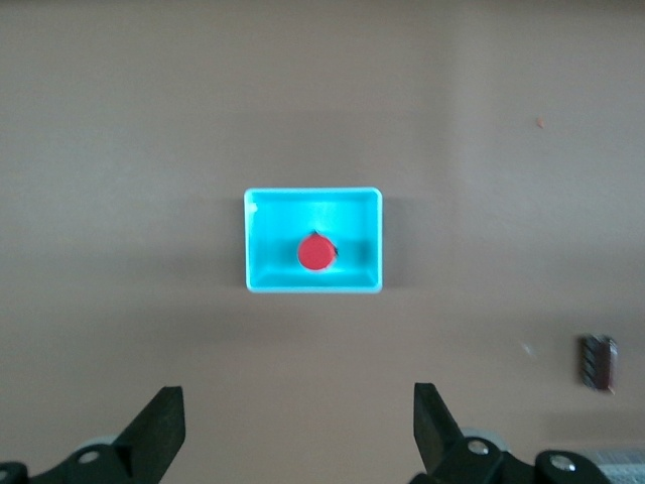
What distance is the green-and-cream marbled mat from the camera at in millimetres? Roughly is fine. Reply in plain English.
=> No green-and-cream marbled mat in view, so I can't say.
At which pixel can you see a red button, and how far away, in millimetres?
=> (314, 253), 402 mm
